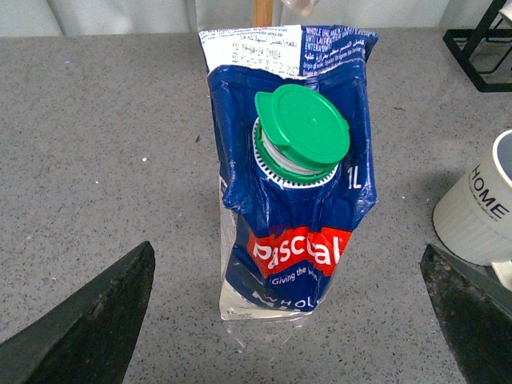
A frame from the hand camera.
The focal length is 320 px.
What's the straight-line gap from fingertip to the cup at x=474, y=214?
221 mm

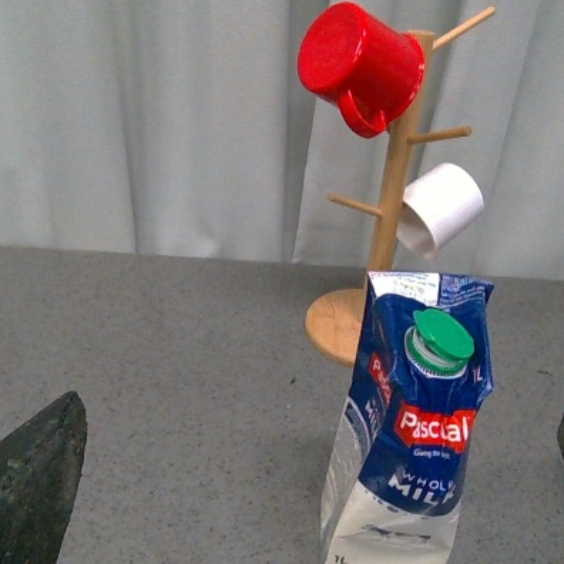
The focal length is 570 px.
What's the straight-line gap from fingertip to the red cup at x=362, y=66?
352 mm

